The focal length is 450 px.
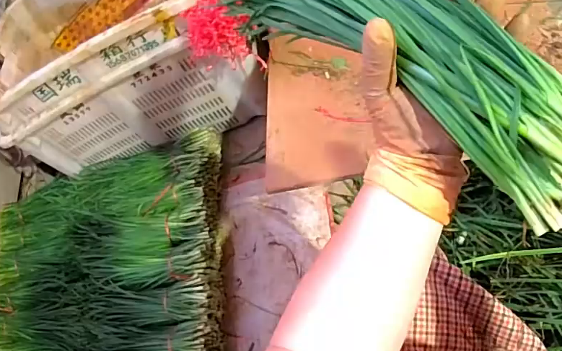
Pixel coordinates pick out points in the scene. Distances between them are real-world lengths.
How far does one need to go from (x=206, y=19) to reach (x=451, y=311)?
56.7 centimetres

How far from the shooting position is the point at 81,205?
1.103 metres

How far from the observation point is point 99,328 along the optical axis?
35.90 inches

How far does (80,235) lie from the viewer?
3.387ft

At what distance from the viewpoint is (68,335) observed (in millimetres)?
938

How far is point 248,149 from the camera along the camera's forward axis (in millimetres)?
1106

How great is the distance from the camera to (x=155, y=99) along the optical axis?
937 millimetres

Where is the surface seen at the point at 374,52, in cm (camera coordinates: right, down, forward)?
(5.3, -7.3, 25.1)

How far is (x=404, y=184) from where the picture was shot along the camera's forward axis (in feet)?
0.944

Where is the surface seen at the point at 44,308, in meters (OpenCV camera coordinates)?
(-0.617, 0.310, 0.984)

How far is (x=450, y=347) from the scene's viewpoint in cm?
40.9

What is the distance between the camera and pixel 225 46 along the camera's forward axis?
0.739 metres

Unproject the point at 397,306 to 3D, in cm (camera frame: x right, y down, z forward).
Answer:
(7.7, 8.7, 27.9)
